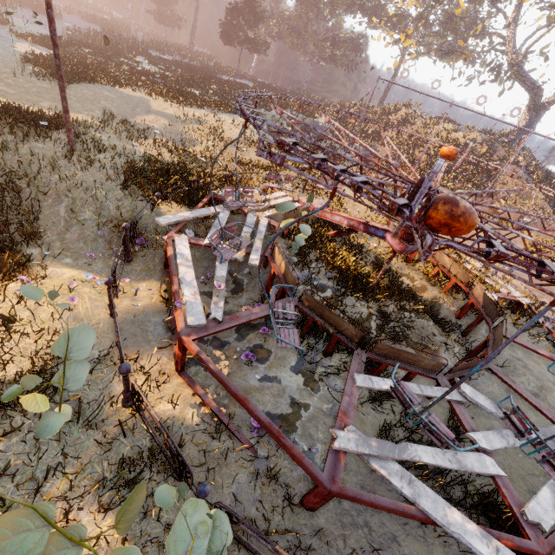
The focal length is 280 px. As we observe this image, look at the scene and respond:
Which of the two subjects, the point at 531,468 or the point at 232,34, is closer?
the point at 531,468

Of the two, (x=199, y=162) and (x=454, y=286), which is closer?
(x=454, y=286)

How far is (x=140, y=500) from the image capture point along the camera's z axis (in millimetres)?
2219

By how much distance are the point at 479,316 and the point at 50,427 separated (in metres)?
10.3

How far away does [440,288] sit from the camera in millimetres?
10305

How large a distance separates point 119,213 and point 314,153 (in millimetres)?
6900

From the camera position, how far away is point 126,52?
93.0 feet

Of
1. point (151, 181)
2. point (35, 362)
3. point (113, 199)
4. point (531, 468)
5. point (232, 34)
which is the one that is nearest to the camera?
point (35, 362)

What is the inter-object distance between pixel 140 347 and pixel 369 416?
5.05 meters

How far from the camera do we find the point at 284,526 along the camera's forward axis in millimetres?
4020

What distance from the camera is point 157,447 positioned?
4219 mm

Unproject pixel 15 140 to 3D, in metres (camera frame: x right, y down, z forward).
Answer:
(-7.92, -4.15, 8.38)

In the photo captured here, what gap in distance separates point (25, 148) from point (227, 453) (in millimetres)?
10169

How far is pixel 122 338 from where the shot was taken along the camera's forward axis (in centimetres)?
564

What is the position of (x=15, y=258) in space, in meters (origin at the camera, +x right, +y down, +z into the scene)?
(-5.83, -0.41, 6.16)

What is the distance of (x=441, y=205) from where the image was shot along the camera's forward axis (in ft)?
10.3

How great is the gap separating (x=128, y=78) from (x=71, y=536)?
24485 millimetres

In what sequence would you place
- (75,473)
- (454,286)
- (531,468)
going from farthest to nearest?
(454,286)
(531,468)
(75,473)

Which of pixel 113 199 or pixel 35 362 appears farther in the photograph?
pixel 113 199

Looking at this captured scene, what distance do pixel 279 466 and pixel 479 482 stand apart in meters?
4.13

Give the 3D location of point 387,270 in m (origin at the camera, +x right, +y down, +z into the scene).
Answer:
(3.84, -0.26, 9.70)

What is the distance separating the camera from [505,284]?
10.2 meters

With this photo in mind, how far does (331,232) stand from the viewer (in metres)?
10.2
